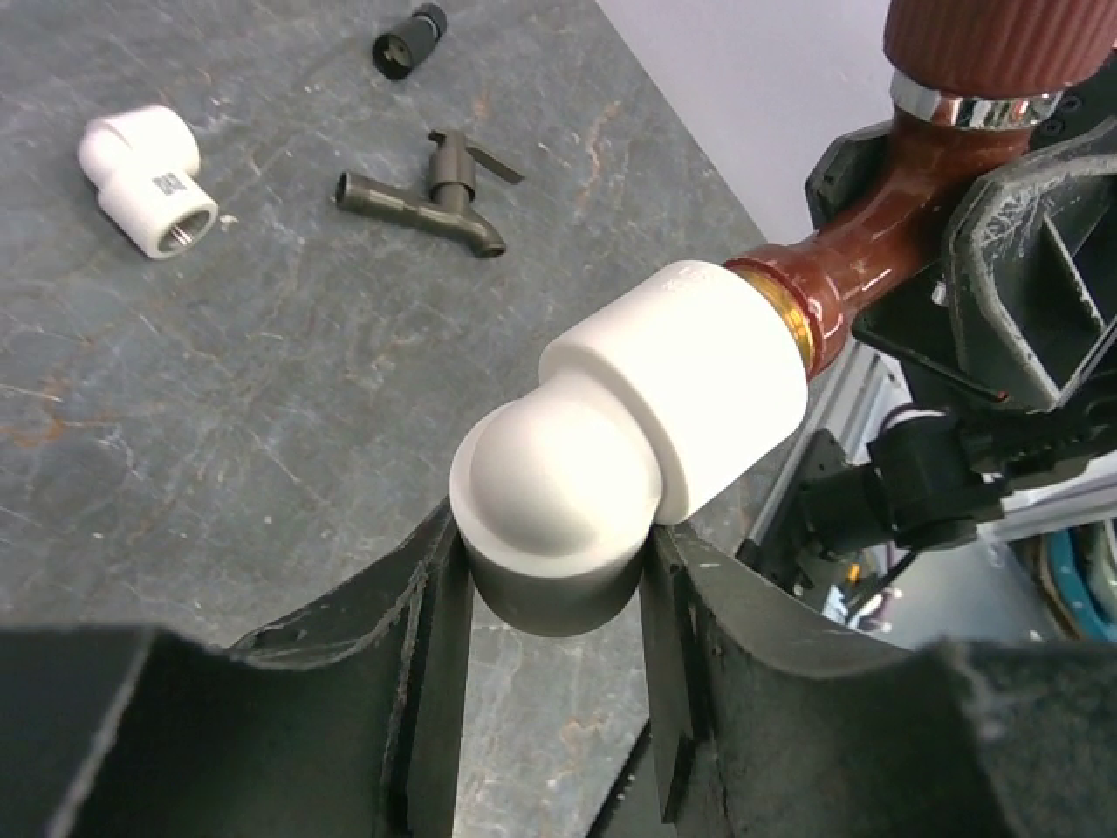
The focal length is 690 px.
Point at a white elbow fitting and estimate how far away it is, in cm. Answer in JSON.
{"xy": [142, 157], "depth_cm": 28.8}
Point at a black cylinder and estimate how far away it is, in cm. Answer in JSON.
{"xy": [405, 44], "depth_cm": 43.7}
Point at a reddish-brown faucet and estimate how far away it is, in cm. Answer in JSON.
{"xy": [983, 65], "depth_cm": 12.2}
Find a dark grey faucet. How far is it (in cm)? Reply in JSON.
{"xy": [447, 217], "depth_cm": 41.3}
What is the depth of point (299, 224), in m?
0.366
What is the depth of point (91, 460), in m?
0.266
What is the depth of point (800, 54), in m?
0.648
